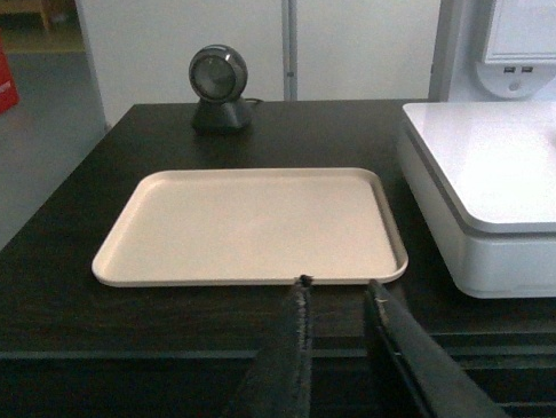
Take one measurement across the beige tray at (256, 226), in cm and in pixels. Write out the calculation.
True size: about 30.2 cm
Edges: (112, 229), (395, 225)
Size in pixels = sqrt((395 - 112)^2 + (229 - 225)^2) = 283 px
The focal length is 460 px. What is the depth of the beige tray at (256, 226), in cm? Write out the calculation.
Depth = focal length * true size / size in pixels = 460 * 30.2 / 283 = 49.1 cm
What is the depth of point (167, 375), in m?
0.383
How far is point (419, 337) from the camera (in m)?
0.078
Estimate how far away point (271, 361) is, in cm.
7.3
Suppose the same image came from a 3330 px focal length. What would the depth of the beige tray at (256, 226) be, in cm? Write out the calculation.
Depth = focal length * true size / size in pixels = 3330 * 30.2 / 283 = 355.4 cm
